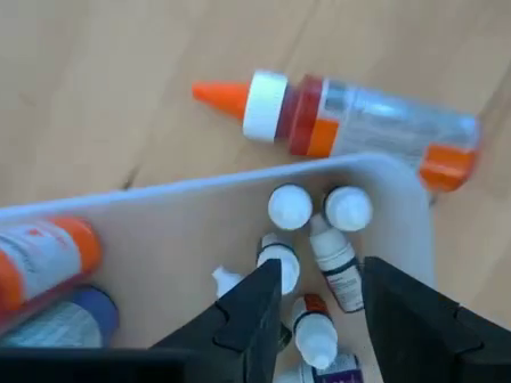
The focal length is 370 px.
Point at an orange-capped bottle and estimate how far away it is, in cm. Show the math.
Location: (335, 119)
Edges: (193, 85), (474, 158)
Span in the image = sqrt((474 - 193)**2 + (158 - 85)**2) = 290 px
Physical span ~ 12.0 cm
Distance = focal length * physical span / span in the image = 370 * 12.0 / 290 = 15.3 cm
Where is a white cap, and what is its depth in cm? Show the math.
Location: (267, 89)
Edges: (255, 140), (271, 72)
Span in the image = sqrt((271 - 255)**2 + (140 - 72)**2) = 70 px
Physical span ~ 2.9 cm
Distance = focal length * physical span / span in the image = 370 * 2.9 / 70 = 15.3 cm
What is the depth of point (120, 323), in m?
0.19
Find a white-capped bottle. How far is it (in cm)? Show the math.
Location: (333, 250)
Edges: (319, 214), (356, 310)
Span in the image = sqrt((356 - 319)**2 + (310 - 214)**2) = 103 px
Physical span ~ 4.7 cm
Distance = focal length * physical span / span in the image = 370 * 4.7 / 103 = 16.9 cm
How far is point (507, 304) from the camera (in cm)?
19.3
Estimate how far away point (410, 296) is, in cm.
7.7
